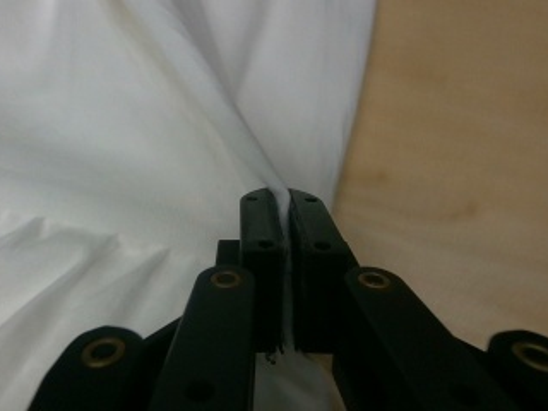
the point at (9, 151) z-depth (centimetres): 15.0
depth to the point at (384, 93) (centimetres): 16.8
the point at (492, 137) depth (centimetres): 16.0
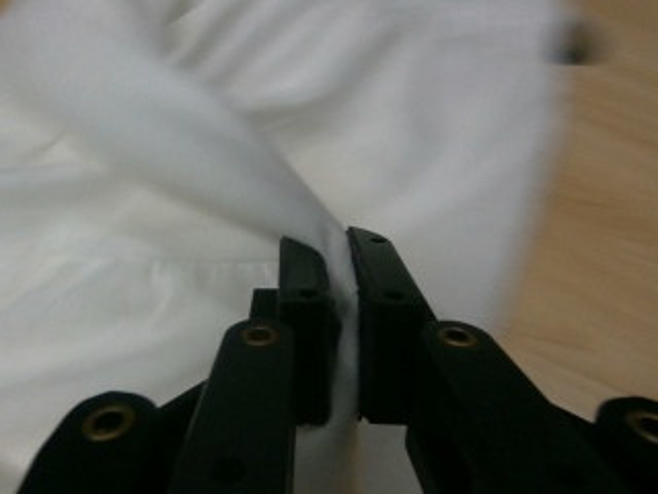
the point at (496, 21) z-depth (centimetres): 23.5
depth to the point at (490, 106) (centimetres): 20.4
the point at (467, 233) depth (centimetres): 17.0
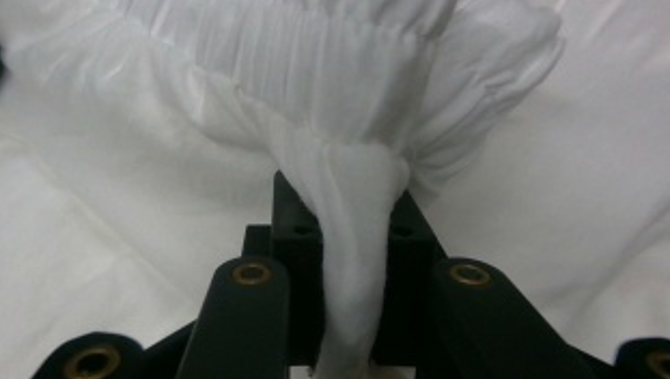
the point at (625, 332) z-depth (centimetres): 16.0
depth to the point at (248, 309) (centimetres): 6.3
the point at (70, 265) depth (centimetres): 15.9
